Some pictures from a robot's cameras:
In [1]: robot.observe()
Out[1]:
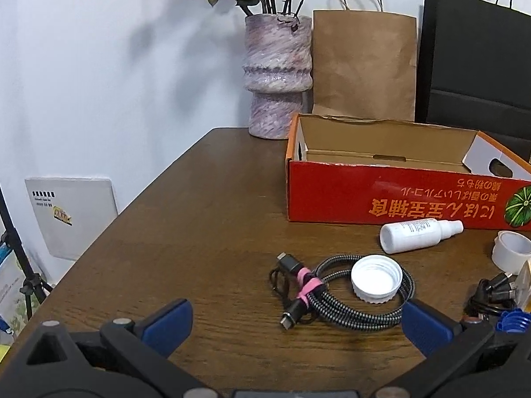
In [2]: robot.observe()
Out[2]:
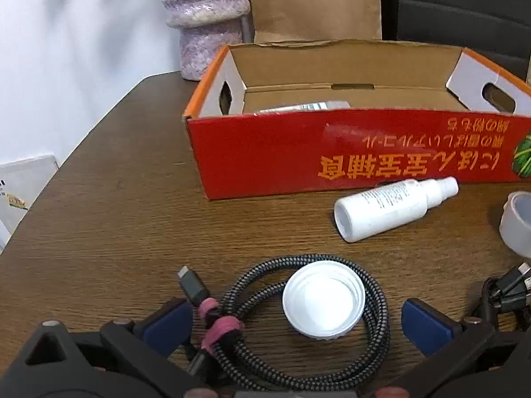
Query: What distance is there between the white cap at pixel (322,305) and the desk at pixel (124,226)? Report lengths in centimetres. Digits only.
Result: 16.8
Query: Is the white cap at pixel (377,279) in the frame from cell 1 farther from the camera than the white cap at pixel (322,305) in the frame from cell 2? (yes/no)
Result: yes
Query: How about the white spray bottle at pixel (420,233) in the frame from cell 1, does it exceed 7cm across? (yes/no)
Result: no
